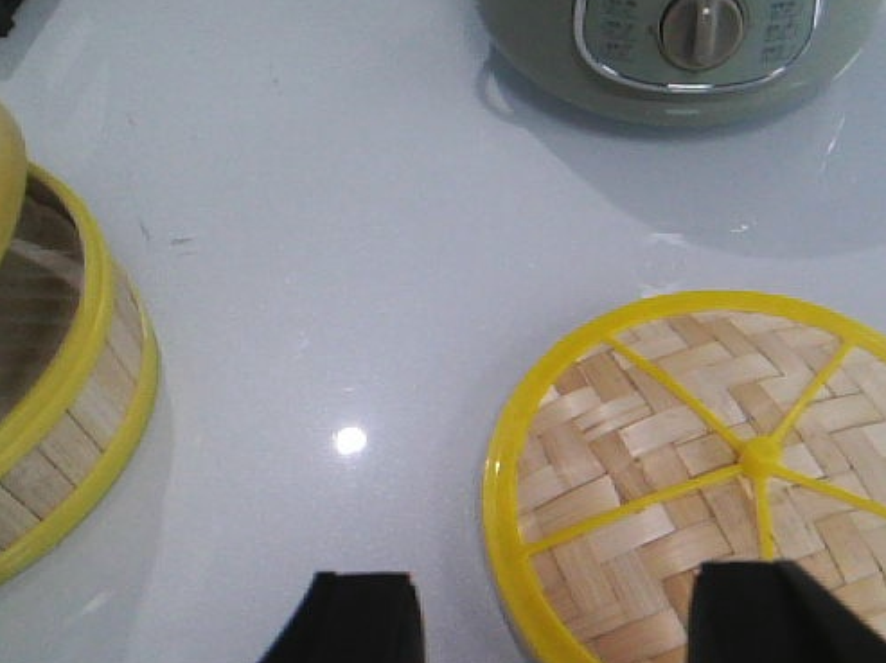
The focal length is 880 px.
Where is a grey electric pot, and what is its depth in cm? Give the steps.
Pixel: (640, 53)
Opposite edges: (504, 53), (856, 53)
Size in the image = 856 - 504 = 352 px
Real size ≈ 19.6 cm
Distance = focal length * real size / size in the image = 880 * 19.6 / 352 = 49.0 cm
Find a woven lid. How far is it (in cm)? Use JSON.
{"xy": [692, 430], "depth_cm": 36.5}
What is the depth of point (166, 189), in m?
0.490
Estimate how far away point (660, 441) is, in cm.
36.4
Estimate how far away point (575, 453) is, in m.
0.370
